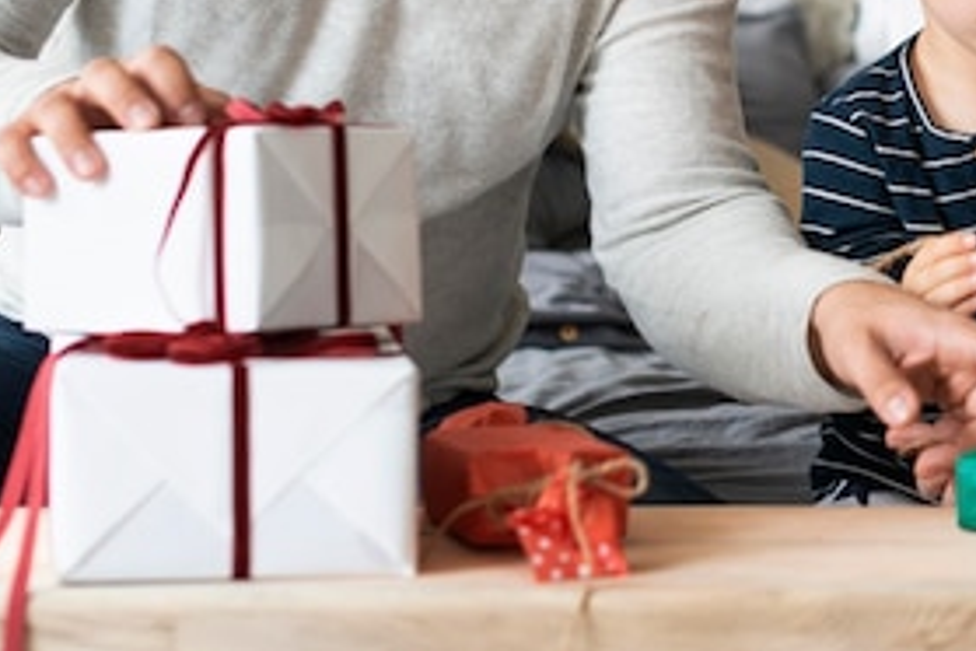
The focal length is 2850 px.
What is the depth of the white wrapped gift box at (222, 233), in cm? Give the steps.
Edges: (18, 245), (420, 225)
True size: about 19.4 cm
Apparent size = sqrt((420 - 18)^2 + (245 - 225)^2) = 402 px
Distance from the camera = focal length * true size / apparent size = 2850 * 19.4 / 402 = 137.5 cm
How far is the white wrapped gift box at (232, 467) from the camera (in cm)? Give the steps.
Edges: (46, 465), (419, 465)
True size: about 17.6 cm
Apparent size = 419 - 46 = 373 px
Distance from the camera = focal length * true size / apparent size = 2850 * 17.6 / 373 = 134.5 cm
